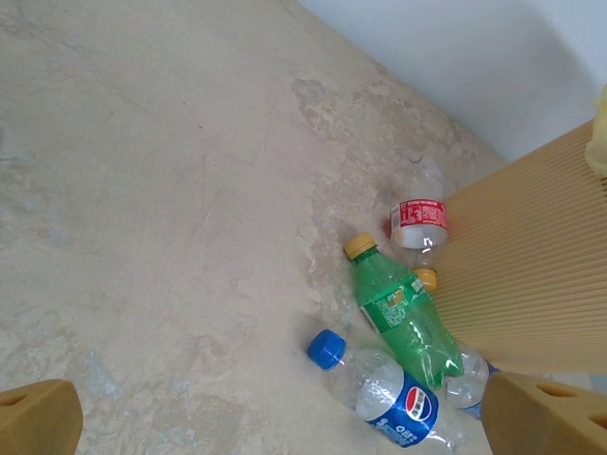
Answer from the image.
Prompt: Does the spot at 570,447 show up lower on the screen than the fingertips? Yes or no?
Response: Yes.

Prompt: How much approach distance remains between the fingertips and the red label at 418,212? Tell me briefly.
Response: 33.9cm or so.

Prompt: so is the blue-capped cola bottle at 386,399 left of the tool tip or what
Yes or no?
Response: no

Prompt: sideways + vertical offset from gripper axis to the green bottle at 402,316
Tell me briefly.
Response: Move 11.8cm to the right and 15.2cm down.

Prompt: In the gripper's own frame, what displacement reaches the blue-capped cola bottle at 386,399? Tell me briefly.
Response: It's 9.0cm to the right, 18.4cm down and 17.1cm forward.

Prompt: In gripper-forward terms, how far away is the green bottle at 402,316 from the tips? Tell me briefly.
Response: Around 24.1cm to go.

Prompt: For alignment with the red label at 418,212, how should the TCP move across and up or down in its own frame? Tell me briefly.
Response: It's 15.4cm to the right and 8.7cm down.

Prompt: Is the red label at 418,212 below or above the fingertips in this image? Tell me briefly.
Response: In the image, the red label at 418,212 is above the fingertips.

